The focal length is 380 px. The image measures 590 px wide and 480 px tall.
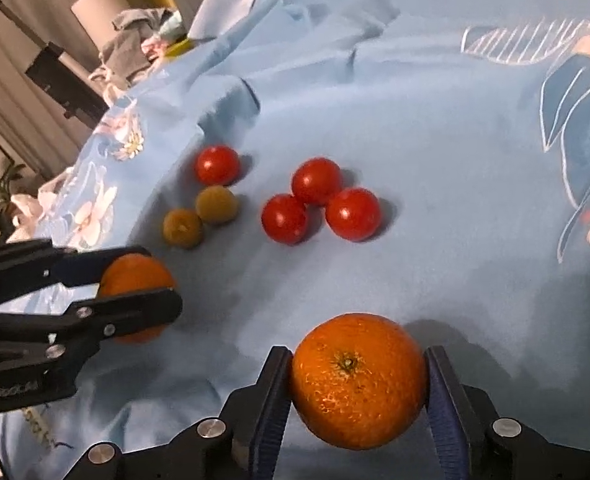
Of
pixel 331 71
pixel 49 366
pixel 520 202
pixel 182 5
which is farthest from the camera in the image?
pixel 182 5

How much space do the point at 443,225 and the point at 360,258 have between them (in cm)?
4.3

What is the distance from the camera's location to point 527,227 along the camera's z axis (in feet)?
0.48

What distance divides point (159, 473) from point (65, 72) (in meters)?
1.45

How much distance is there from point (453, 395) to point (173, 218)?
20.3 cm

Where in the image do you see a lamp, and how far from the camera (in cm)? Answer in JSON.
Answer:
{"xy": [102, 9], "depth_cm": 89.8}

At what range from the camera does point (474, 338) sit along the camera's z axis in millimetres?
130

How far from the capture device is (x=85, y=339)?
0.13 meters

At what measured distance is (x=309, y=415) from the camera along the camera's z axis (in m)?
0.10

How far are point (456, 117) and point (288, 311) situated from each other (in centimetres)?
15.4

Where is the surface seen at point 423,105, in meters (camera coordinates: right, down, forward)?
(0.083, -0.091, 0.233)

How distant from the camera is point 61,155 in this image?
1.86 meters

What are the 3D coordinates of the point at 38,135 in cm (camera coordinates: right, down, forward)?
(-147.2, -59.3, 175.3)

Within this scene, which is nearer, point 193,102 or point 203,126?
point 203,126

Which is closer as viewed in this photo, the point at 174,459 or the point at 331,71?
the point at 174,459

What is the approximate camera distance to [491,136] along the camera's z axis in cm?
19.2

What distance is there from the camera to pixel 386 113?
24.4 centimetres

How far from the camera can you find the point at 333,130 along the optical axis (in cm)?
25.8
